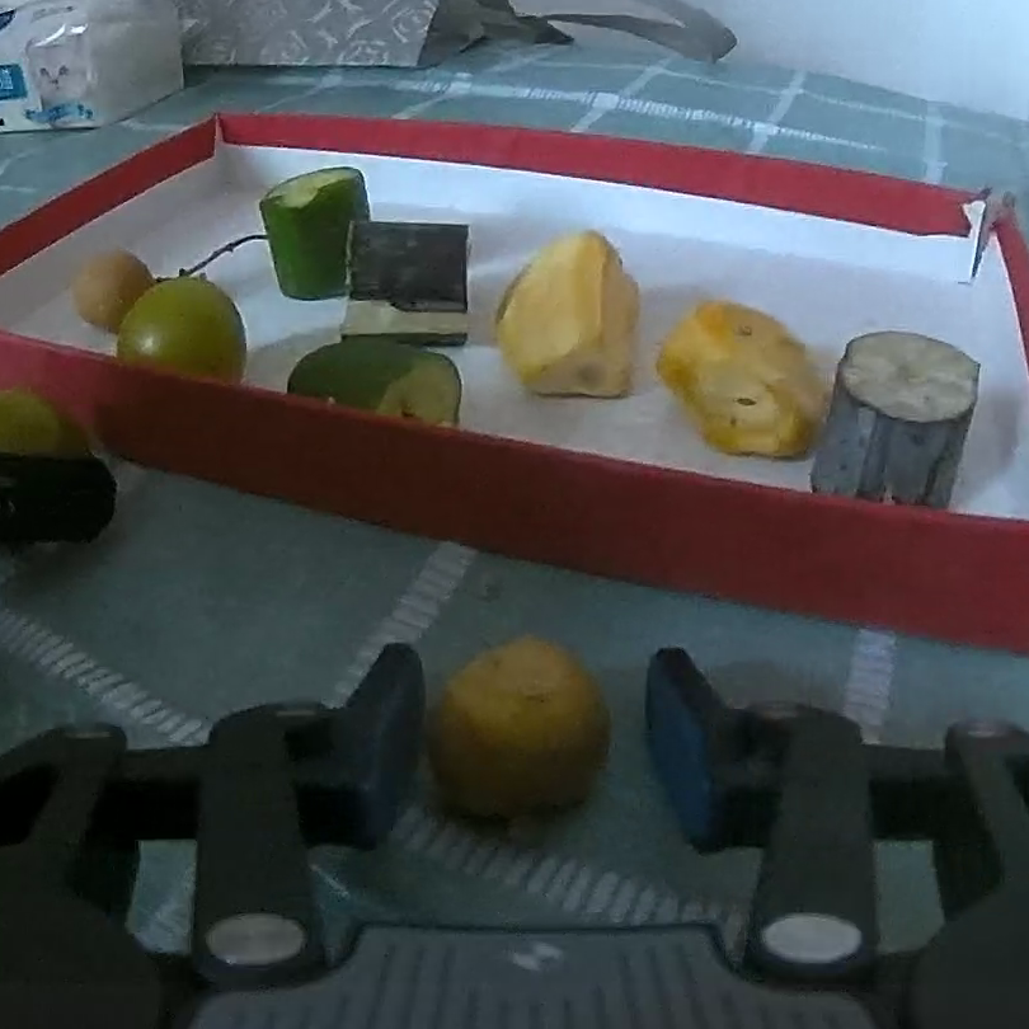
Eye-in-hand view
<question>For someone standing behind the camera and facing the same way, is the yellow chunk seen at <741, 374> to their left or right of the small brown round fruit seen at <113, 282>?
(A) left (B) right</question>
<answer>(B) right</answer>
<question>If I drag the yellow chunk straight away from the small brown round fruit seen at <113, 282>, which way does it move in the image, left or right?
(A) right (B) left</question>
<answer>(A) right</answer>
